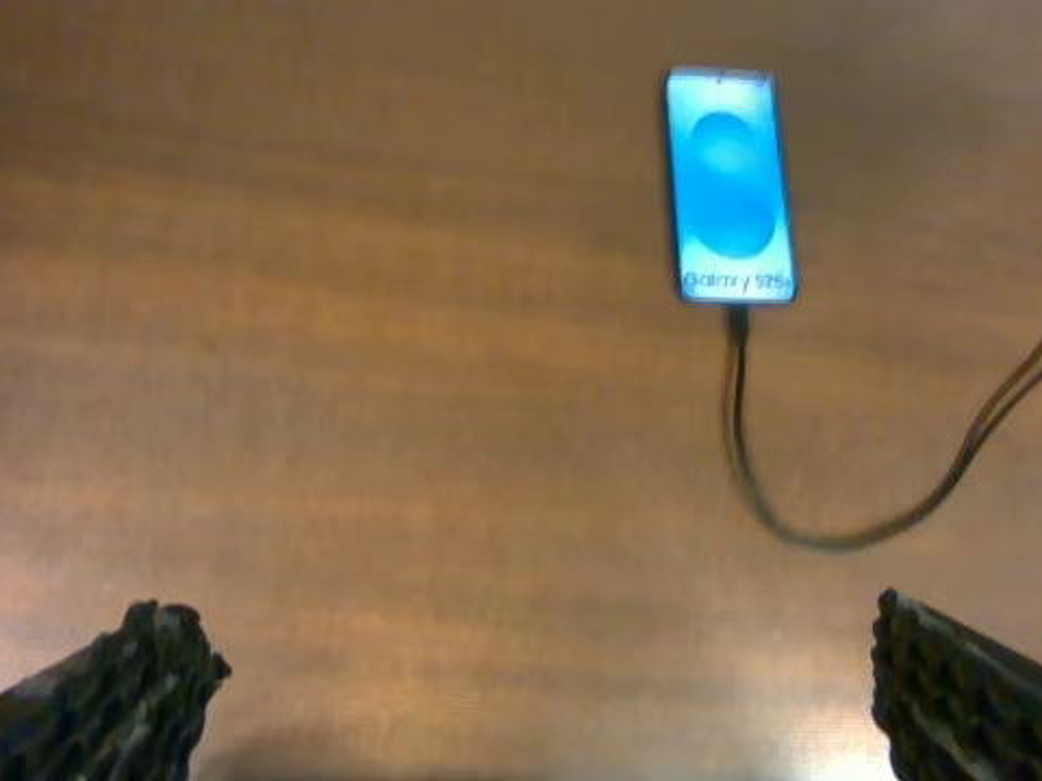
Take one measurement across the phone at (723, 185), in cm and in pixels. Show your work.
Real size: about 7.4 cm
Opposite edges: (673, 190), (784, 181)
Apparent size = sqrt((784 - 673)^2 + (190 - 181)^2) = 111 px
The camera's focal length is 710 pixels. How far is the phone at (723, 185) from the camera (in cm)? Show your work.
Depth = focal length * real size / apparent size = 710 * 7.4 / 111 = 47.3 cm
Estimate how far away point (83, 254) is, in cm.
38.0
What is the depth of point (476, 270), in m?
0.413
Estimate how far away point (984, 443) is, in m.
0.441
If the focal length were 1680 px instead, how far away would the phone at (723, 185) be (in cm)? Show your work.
Depth = focal length * real size / apparent size = 1680 * 7.4 / 111 = 112.0 cm
